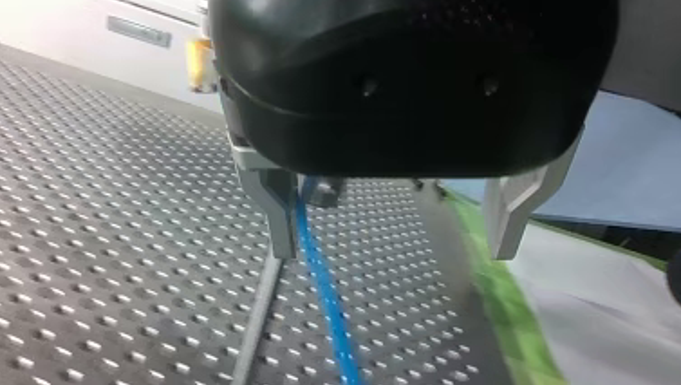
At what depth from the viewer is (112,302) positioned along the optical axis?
10.96 inches

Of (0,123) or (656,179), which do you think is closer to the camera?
(0,123)

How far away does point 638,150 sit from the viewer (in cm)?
89.2

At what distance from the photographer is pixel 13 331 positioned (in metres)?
0.24

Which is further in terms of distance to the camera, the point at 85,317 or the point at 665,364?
the point at 665,364

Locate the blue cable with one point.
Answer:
(329, 309)

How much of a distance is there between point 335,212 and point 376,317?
0.517 ft

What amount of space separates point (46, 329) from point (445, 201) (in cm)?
46.0

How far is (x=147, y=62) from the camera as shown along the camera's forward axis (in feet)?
3.49

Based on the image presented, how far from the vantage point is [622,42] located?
1144 millimetres

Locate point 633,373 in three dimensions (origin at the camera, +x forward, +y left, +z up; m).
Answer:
(0.399, -0.218, -0.134)

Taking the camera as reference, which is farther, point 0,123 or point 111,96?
point 111,96

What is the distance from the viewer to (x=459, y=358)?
1.082 feet

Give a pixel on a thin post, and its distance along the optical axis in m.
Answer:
[251,337], 0.229 m

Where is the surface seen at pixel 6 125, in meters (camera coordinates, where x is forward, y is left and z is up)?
(0.437, 0.260, 0.052)

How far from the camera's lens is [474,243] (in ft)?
1.73

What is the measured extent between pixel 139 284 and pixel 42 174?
14.0cm

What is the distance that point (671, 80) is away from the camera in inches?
41.70

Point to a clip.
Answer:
(322, 192)

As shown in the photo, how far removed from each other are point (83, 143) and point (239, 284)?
213 millimetres
